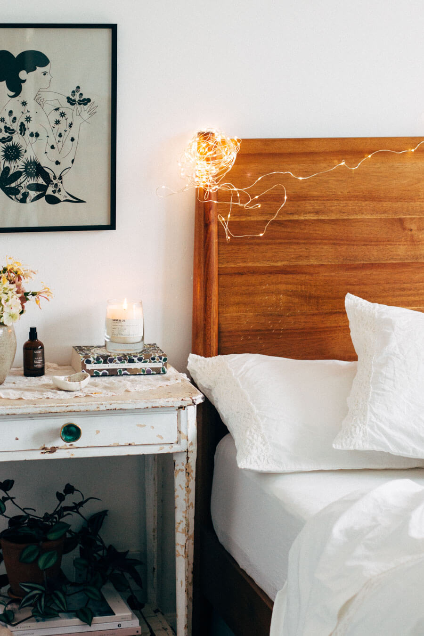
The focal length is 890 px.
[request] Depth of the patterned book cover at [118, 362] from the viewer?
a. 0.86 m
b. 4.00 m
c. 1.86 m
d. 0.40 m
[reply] c. 1.86 m
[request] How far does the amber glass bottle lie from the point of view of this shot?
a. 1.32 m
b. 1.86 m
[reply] b. 1.86 m
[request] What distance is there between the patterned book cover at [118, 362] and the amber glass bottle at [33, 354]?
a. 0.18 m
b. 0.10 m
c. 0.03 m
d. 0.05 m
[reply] a. 0.18 m
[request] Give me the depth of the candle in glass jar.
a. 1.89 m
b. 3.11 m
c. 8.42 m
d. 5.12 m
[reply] a. 1.89 m
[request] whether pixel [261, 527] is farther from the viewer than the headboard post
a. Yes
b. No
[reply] b. No
